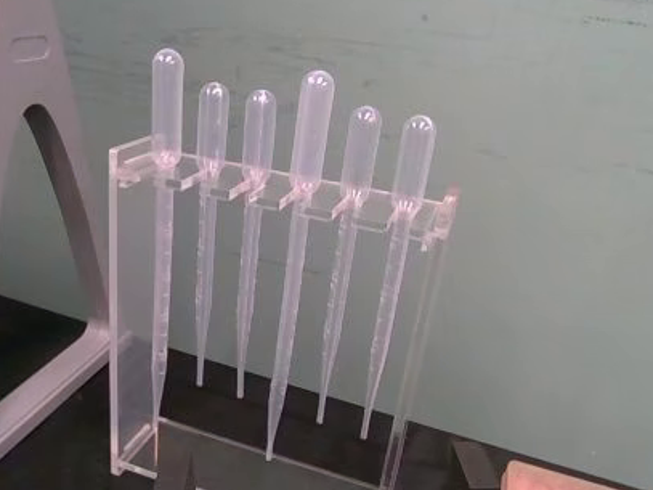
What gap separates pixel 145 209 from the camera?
300mm

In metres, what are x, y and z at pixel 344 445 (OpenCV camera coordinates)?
(0.010, 0.124, 0.388)

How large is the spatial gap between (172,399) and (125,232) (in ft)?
0.484

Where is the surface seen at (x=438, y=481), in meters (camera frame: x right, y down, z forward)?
(0.065, 0.138, 0.371)

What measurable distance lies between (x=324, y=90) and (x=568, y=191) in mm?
440

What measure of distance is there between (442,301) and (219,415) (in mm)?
381

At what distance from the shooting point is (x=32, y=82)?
313 millimetres

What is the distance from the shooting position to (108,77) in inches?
28.29

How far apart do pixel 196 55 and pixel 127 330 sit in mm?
440

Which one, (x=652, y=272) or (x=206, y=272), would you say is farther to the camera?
(x=652, y=272)

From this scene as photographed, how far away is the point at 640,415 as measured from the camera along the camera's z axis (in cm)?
70.8

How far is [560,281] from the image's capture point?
670 millimetres

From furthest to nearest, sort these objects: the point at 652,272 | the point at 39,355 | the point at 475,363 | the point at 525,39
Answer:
the point at 475,363, the point at 652,272, the point at 525,39, the point at 39,355

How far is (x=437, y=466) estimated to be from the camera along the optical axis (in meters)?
0.381

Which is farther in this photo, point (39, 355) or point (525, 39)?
point (525, 39)

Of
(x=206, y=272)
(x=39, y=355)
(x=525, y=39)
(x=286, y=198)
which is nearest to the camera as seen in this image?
(x=286, y=198)

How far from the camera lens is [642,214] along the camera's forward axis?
622 mm

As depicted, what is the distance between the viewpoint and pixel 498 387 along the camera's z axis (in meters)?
0.742

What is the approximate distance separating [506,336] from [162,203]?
1.673 ft

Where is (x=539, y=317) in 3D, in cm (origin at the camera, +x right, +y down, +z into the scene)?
(22.7, 7.8, 69.3)

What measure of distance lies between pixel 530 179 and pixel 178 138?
0.436 m

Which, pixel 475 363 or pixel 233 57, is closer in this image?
pixel 233 57

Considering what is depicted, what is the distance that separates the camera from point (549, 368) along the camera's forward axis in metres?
0.715
